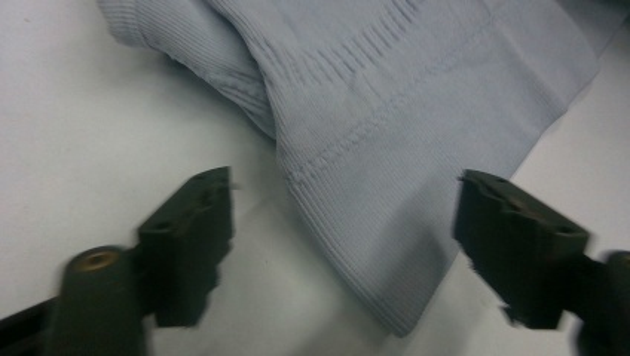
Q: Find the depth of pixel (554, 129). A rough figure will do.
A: Pixel (554, 129) sits about 6 inches away.
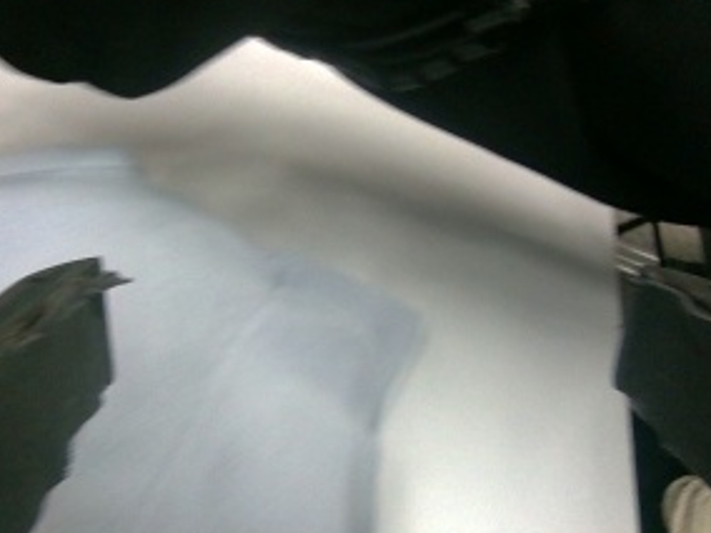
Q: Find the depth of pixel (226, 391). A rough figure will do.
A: Pixel (226, 391) sits about 8 inches away.
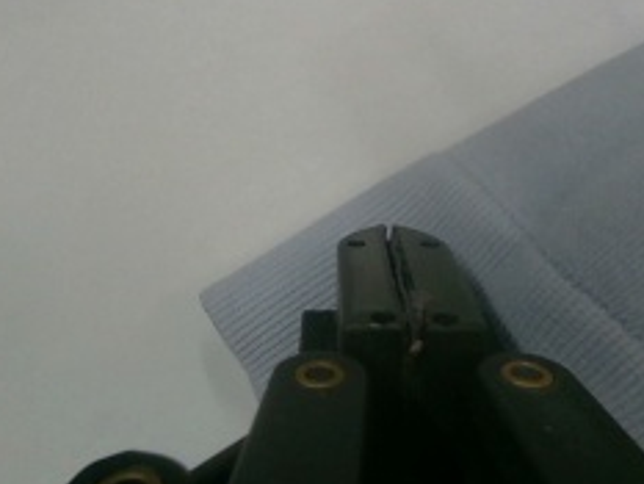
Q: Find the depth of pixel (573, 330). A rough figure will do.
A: Pixel (573, 330) sits about 4 inches away.
